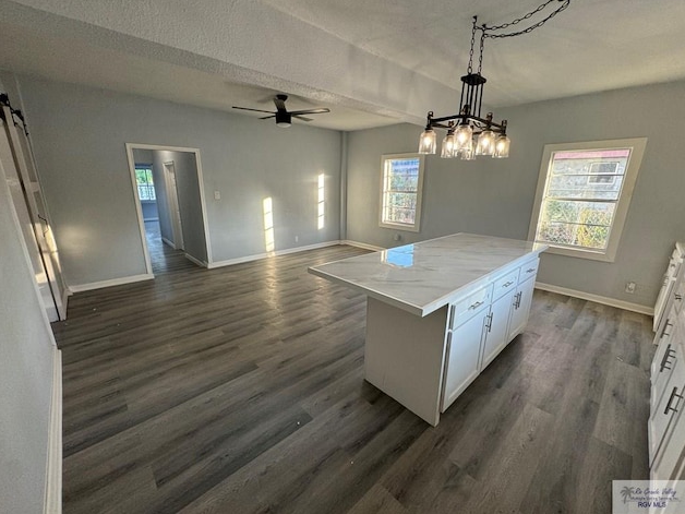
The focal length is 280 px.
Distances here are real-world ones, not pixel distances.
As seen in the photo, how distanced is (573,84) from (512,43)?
1.46 m

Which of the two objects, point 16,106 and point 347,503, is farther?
point 16,106

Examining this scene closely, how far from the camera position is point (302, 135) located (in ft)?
19.2

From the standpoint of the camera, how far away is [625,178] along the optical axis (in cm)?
333

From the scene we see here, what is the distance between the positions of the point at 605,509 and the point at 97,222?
561 centimetres

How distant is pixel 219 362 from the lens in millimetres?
2429

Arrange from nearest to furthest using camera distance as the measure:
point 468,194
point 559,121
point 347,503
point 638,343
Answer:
point 347,503
point 638,343
point 559,121
point 468,194

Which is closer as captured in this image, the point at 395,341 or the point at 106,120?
the point at 395,341

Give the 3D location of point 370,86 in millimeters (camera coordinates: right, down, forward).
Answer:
(242, -1483, 2455)

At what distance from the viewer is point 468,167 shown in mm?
4600

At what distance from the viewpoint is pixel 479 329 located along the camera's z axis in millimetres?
1999

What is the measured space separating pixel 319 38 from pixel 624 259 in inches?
167

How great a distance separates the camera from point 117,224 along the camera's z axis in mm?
4094

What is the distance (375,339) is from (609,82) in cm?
377

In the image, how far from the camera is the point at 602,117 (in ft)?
11.1

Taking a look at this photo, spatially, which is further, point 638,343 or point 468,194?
point 468,194

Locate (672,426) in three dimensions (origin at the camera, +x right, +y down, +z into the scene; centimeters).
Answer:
(156, 80, 132)

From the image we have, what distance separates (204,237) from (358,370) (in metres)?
3.90

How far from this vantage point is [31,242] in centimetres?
274

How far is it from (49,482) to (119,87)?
4173 mm

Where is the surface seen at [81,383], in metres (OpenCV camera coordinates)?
(-1.99, 0.96, 2.16)

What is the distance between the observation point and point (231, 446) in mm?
1670

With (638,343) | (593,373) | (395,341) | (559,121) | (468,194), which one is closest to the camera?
(395,341)
